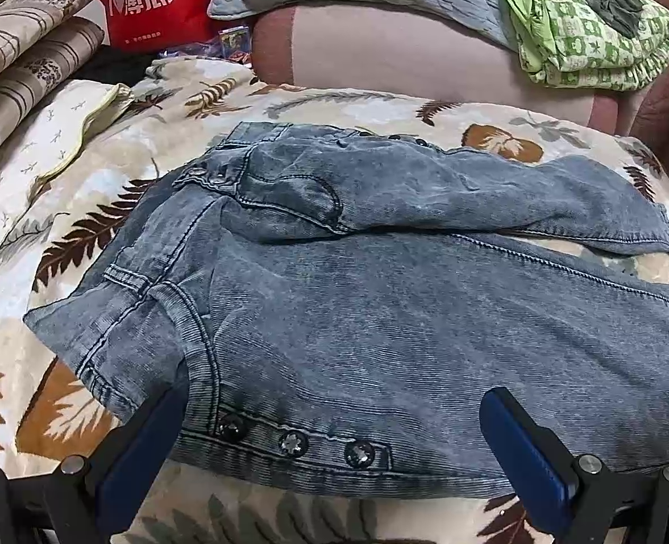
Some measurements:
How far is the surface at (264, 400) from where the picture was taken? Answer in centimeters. 15.7
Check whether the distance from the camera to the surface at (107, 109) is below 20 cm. No.
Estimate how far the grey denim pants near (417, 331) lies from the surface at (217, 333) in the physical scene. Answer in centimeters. 11.4
